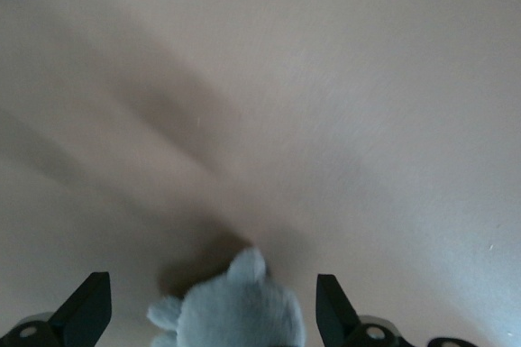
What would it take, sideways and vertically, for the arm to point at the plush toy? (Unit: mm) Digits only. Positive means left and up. (-9, -31)
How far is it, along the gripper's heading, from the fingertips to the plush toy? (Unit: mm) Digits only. 32
